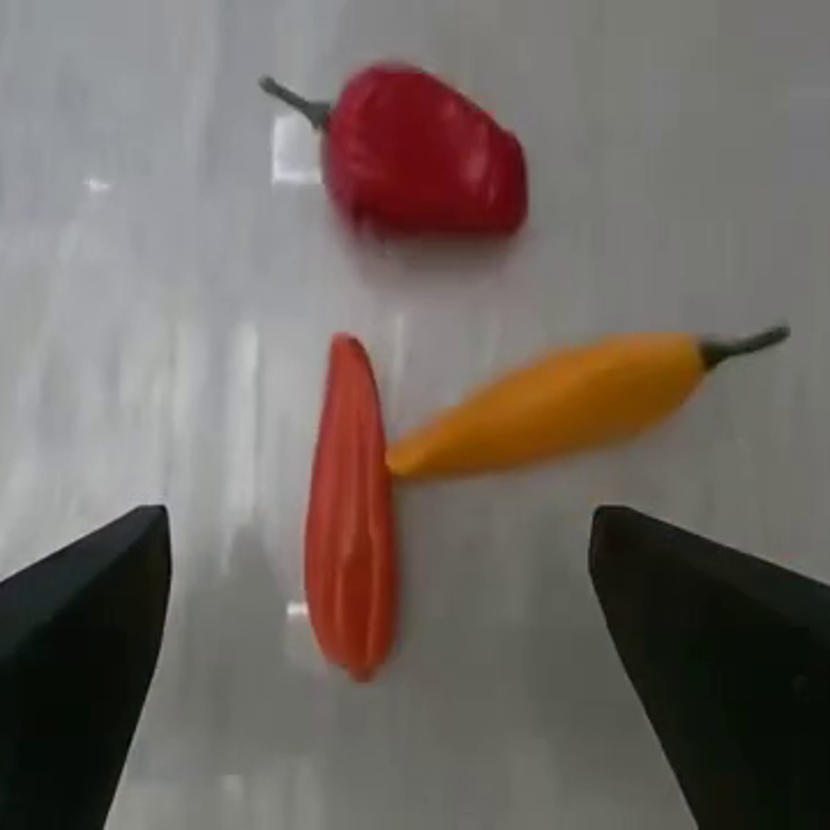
How should I move — left/right, up/down — so the gripper aims at the red pepper near [427, 153] (millimeters)?
=> To point right at the red pepper near [427, 153], I need to shift 8 millimetres to the right and 55 millimetres up.
how far forward along the tool axis is the slim orange-red pepper near [351, 512] relative to the finger tips
(Unit: millimeters)
=> The approach-axis offset between the TCP and the slim orange-red pepper near [351, 512] is 17 millimetres.
Determine if the end effector, advanced 10 millimetres along its pointing direction, would still be short of the red pepper near [427, 153].
=> yep
Describe the move, relative to the hand, that would put the fingertips at the yellow-orange pepper near [566, 409]. (Unit: millimeters)
=> In the tool frame, the yellow-orange pepper near [566, 409] is offset from the fingertips by 31 millimetres to the right, 15 millimetres up and 20 millimetres forward.
Q: lateral offset of the slim orange-red pepper near [351, 512] from the end effector's fingertips. (Unit: millimeters)
=> Lining my fingers up with the slim orange-red pepper near [351, 512] takes a sideways move of 4 millimetres to the left.
